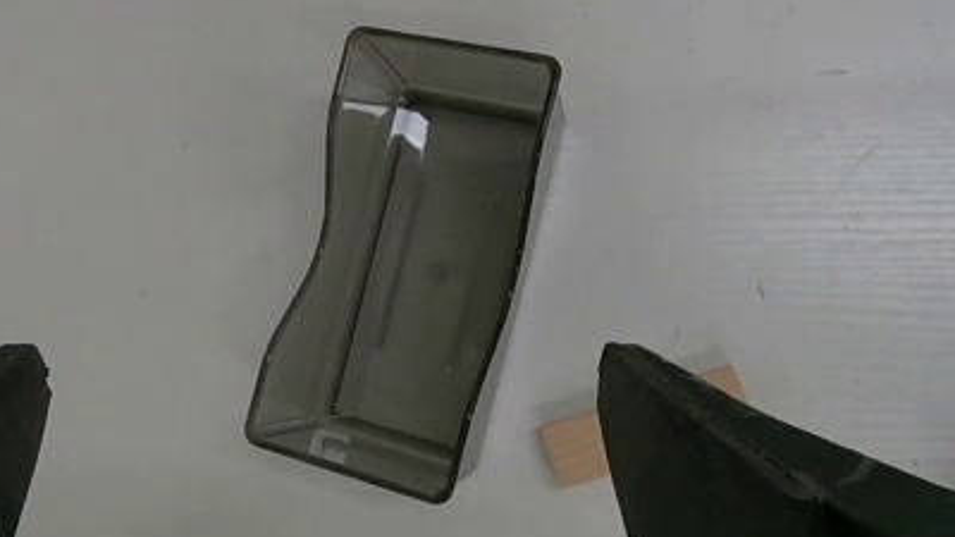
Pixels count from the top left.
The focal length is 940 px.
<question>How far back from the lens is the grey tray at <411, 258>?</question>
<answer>The grey tray at <411, 258> is at a depth of 0.395 m.</answer>
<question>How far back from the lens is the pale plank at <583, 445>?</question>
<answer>The pale plank at <583, 445> is at a depth of 0.355 m.</answer>
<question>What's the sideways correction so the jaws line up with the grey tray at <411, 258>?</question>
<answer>Relative to the jaws, the side-to-side position of the grey tray at <411, 258> is 0.032 m to the right.</answer>
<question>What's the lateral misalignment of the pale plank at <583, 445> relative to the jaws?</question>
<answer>Compared with the fingertips, the pale plank at <583, 445> sits off to the side by 0.095 m to the right.</answer>
